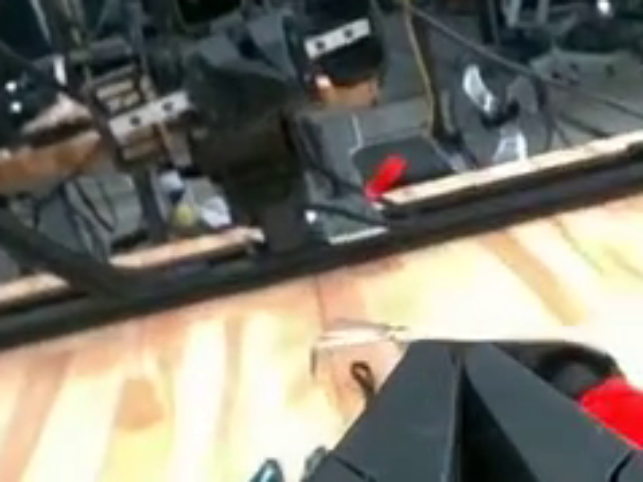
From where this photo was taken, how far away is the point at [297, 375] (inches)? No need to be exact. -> About 22in from the camera.
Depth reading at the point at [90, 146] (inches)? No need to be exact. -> The depth is 68in.
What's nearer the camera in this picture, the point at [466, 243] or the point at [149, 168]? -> The point at [149, 168] is nearer the lens.
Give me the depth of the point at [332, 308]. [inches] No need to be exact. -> About 25in from the camera.
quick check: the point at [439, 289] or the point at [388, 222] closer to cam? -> The point at [439, 289] is closer to the camera.
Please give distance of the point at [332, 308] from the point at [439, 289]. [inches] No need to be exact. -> That's roughly 3in.
